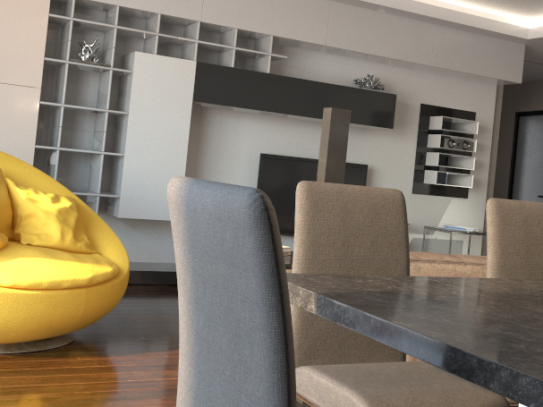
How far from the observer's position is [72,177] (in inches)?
251

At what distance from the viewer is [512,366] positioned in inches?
40.7

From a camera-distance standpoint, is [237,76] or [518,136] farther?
[518,136]

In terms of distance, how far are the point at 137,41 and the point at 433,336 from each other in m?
5.67

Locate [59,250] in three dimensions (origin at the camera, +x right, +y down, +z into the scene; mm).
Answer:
(-1112, 246, 4330)

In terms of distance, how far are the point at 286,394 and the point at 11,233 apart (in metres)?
3.74

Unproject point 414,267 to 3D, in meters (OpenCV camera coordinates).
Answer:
(0.62, 0.28, 3.38)

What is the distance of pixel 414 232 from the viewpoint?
7.79 m

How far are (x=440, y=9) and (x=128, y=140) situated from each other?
9.98 feet

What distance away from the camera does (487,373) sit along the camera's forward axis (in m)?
1.06

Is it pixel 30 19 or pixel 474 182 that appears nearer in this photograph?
pixel 30 19

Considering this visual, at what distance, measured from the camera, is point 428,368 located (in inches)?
84.3

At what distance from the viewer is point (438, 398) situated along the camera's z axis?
6.20ft

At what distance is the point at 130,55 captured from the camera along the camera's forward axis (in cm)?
626

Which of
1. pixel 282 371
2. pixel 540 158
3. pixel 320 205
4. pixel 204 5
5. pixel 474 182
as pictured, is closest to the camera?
pixel 282 371

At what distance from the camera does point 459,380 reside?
2.03m

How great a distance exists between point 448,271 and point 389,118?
3.86 metres

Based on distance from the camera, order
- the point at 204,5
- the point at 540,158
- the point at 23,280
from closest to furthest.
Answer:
1. the point at 23,280
2. the point at 204,5
3. the point at 540,158

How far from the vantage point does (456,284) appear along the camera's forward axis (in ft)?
6.00

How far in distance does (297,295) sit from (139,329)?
3.18 meters

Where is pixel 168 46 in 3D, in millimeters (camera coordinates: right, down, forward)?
(-844, -1307, 6592)

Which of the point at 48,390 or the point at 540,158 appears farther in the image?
the point at 540,158

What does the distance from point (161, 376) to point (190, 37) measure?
137 inches
